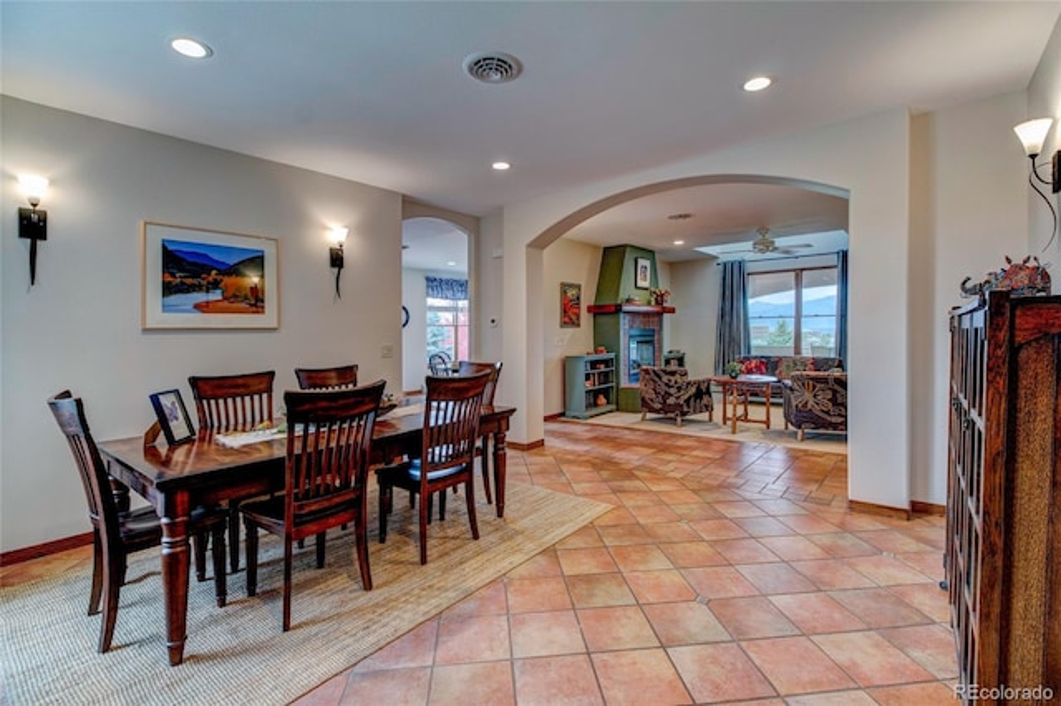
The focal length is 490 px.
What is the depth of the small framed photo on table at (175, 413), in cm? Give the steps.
Edge pixels: (162, 391), (183, 443)
Actual size: about 27.7 cm
Size in pixels = sqrt((183 - 162)^2 + (443 - 391)^2) = 56 px
Distance from the camera = focal length * actual size / size in pixels = 490 * 27.7 / 56 = 242.4 cm
